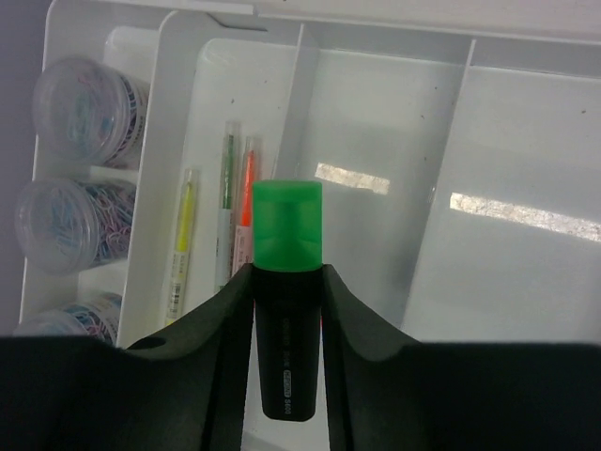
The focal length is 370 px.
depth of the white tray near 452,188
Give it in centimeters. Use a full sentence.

Relative to the camera, the white tray near 452,188 sits at a depth of 19.1 cm.

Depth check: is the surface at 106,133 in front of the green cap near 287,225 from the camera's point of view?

nope

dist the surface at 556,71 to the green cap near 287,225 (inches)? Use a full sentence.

The straight-line distance between the surface at 556,71 and the green cap near 287,225 is 6.0 in.

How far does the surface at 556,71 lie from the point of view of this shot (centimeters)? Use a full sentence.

The distance from the camera to the surface at 556,71 is 17.1 cm.

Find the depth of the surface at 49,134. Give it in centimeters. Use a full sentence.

Relative to the camera, the surface at 49,134 sits at a depth of 21.7 cm.

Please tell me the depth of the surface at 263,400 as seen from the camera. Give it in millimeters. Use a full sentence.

The surface at 263,400 has a depth from the camera of 153 mm.

